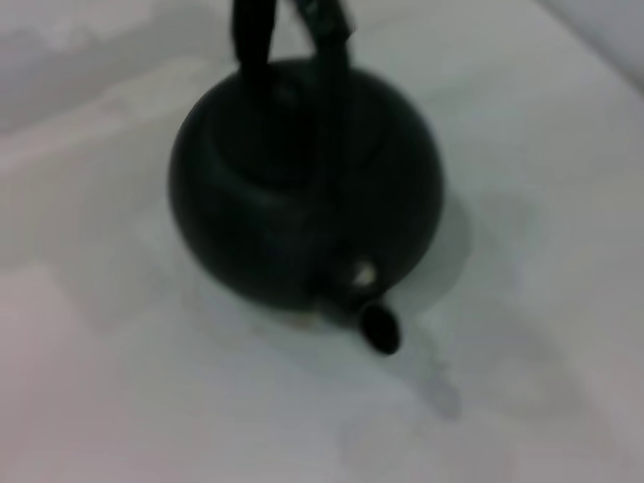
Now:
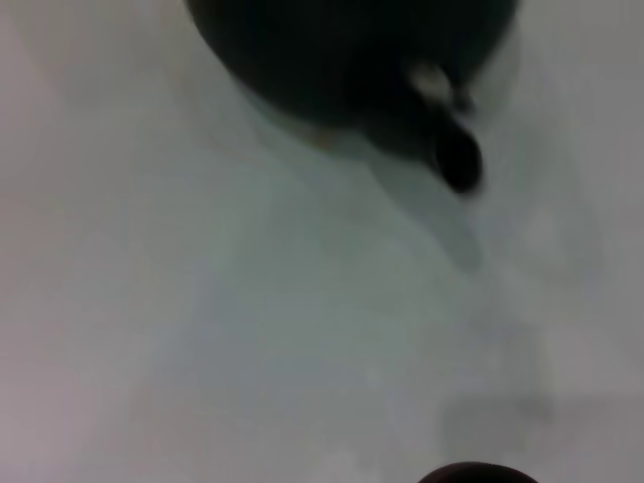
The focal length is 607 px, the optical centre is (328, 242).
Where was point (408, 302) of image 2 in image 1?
[393, 461]
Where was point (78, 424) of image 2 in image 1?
out of view
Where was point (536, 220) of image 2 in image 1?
[505, 369]
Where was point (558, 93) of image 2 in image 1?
[508, 254]
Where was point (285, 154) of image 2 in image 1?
[273, 341]
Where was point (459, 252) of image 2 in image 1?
[436, 407]
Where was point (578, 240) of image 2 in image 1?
[548, 383]
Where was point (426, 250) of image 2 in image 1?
[405, 409]
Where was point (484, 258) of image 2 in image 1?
[461, 410]
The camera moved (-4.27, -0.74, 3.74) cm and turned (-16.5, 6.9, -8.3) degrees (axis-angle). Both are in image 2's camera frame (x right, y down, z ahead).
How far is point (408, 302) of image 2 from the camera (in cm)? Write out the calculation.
Same point in image 1: (393, 461)
Lens distortion: small
Without the rotation = (393, 461) rotated by (16.5, -6.9, 8.3) degrees = (300, 279)
Parallax in x = 300 - 408 = -108 px
Pixels from centre = 300 - 328 = -28 px
Depth = (focal length × move right - pixels from centre × move ahead) / parallax = (607 × (-4.27) - (-28) × 3.74) / (-108) = (-2591.89 - (-104.72)) / (-108) = -2487.17 / (-108) = 23.0 cm
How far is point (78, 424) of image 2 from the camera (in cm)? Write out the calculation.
Same point in image 1: out of view, so can't triangulate
Estimated depth ≈ 20.3 cm
